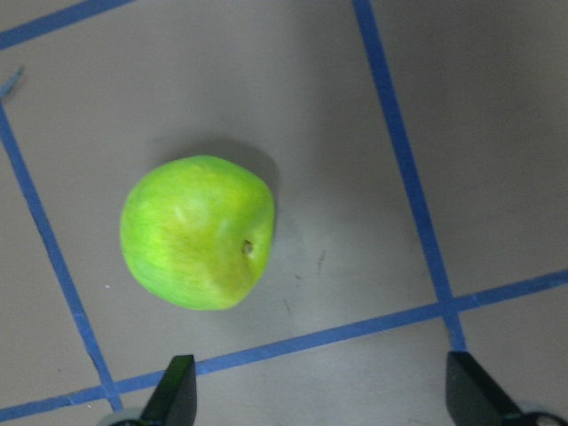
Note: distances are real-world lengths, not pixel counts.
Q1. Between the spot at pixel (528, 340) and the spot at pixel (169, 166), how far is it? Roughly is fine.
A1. roughly 25 centimetres

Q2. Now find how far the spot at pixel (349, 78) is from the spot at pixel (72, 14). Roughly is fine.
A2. roughly 17 centimetres

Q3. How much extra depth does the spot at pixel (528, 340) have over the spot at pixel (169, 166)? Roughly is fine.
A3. roughly 5 centimetres

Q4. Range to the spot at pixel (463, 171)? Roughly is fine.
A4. roughly 25 centimetres

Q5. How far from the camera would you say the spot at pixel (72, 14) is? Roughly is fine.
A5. roughly 25 centimetres

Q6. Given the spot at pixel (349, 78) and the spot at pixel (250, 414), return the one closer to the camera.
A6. the spot at pixel (349, 78)

